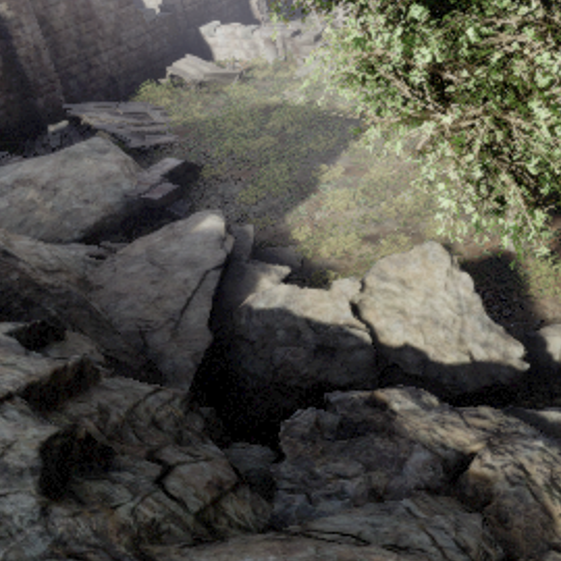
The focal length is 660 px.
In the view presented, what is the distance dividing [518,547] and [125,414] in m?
3.69

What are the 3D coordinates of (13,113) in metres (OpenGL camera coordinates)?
(-9.91, 6.60, -28.36)

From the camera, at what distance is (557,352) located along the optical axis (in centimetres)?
1123

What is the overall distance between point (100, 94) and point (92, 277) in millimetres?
18867

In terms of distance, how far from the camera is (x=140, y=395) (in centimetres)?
696

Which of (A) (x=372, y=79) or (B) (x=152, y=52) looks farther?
(B) (x=152, y=52)

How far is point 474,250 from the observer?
1521 centimetres

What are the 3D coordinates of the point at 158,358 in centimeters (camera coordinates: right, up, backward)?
(-182, -122, -1160)

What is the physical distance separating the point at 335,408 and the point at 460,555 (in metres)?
3.09

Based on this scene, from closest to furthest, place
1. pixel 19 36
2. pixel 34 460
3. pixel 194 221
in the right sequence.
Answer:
1. pixel 34 460
2. pixel 194 221
3. pixel 19 36

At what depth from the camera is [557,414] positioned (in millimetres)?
7241

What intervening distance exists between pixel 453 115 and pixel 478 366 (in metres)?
5.29

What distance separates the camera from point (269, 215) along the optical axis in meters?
19.2

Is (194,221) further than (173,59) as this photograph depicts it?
No

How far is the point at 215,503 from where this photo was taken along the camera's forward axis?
5505 millimetres

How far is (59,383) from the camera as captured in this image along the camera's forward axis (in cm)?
678

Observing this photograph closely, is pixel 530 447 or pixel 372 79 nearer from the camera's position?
pixel 530 447

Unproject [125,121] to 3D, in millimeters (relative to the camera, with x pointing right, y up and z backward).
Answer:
(-5411, 5959, -26119)

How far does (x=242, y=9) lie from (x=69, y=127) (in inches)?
587

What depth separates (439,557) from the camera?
4.40 m

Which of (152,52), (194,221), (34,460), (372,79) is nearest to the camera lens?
(34,460)

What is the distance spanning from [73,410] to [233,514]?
1.92 meters

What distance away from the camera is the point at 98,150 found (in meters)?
21.5
